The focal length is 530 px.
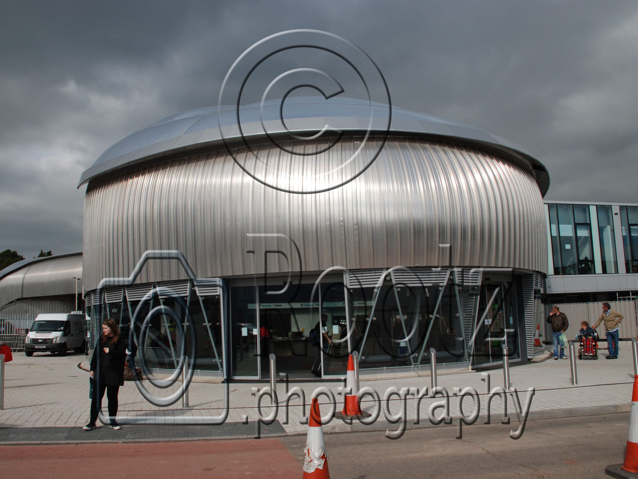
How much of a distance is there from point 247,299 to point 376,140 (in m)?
5.84

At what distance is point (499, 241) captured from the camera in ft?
51.1

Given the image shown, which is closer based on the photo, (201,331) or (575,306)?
(201,331)

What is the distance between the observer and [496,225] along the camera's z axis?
15503 mm

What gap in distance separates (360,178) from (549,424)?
796 centimetres

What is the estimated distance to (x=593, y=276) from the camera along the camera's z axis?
1327 inches

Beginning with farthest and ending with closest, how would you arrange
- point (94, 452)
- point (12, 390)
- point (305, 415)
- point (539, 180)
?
point (539, 180)
point (12, 390)
point (305, 415)
point (94, 452)

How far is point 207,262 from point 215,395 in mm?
4037

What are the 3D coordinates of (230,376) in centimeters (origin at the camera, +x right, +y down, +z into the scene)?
(-245, 379, 1468)

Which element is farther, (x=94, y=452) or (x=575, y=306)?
(x=575, y=306)

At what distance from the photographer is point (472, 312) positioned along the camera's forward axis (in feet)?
50.7

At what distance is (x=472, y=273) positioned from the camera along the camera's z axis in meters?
15.1

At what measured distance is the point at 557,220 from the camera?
113ft

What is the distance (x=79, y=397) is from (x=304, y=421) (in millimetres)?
5882

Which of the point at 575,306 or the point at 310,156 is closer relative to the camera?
the point at 310,156

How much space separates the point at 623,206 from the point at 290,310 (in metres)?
30.4

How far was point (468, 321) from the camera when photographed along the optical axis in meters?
15.4

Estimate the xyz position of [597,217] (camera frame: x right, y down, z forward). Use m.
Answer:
(18.40, -1.45, 35.29)

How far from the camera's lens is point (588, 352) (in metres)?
17.6

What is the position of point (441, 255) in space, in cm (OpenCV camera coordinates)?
(336, 45, 1466)

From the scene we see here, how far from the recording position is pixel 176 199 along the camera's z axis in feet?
50.1

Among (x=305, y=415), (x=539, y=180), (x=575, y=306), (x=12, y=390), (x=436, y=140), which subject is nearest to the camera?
(x=305, y=415)

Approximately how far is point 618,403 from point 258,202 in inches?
371
